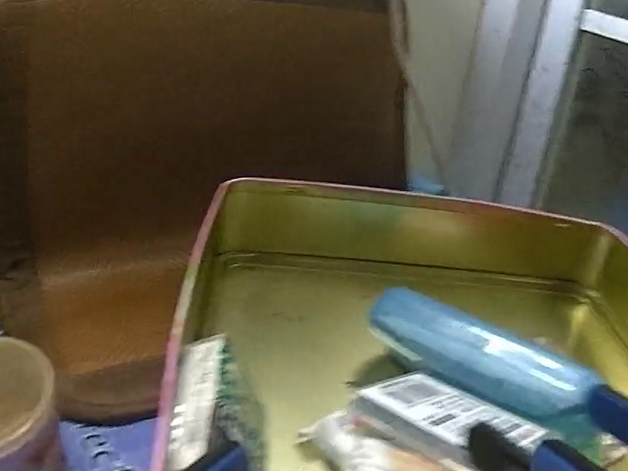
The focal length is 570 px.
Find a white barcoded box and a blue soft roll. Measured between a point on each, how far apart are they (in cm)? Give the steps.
White barcoded box: pixel (445, 412), depth ≈ 25.1 cm
Blue soft roll: pixel (475, 351), depth ≈ 27.5 cm
Gap in the image plane ≈ 3.1 cm
Depth gap = 27.5 - 25.1 = 2.4 cm
Distance = √(gap in the image plane² + depth gap²) = √(3.1² + 2.4²) = 3.9 cm
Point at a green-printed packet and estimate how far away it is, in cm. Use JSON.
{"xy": [217, 396], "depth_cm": 20.7}
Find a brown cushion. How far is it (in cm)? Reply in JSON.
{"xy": [194, 138], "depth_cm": 37.6}
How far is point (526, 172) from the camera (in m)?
0.592
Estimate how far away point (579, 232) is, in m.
0.427
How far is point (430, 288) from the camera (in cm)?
42.0
